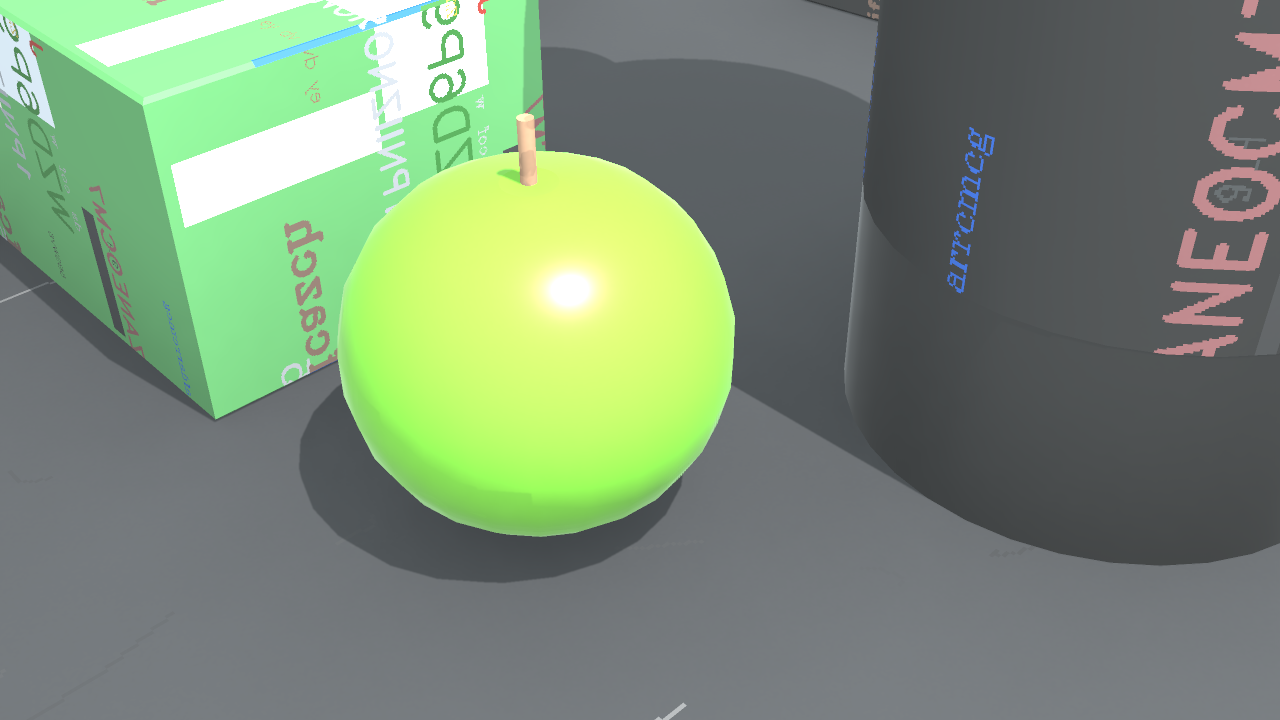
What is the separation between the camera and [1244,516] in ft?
0.703

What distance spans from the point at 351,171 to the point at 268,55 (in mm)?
27

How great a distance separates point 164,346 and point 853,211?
0.146 m

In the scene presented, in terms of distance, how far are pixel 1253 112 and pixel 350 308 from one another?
12.4 centimetres

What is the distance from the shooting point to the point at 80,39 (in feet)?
0.756

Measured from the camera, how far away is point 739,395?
0.833ft

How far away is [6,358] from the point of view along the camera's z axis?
0.867 feet

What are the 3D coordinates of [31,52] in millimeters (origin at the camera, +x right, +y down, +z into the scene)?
(-103, -52, 238)

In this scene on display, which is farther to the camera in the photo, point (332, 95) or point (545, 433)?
point (332, 95)

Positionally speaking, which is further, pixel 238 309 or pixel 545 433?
pixel 238 309

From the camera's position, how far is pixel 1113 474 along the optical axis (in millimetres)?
209

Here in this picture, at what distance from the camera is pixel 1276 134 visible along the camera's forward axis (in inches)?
6.88

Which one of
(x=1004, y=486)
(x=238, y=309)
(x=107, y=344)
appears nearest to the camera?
(x=1004, y=486)

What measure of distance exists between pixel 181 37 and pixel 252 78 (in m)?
0.018

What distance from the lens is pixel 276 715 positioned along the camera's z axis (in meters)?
0.195

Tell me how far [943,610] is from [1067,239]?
59mm

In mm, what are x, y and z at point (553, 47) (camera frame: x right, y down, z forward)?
(-23, -84, 379)

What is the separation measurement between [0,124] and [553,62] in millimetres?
147

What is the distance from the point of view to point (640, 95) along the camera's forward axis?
35.4 cm

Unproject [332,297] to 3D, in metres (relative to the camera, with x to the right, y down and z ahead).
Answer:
(-0.056, -0.011, 0.255)

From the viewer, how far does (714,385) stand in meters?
0.205

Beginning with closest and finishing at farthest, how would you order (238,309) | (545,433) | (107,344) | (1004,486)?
(545,433), (1004,486), (238,309), (107,344)
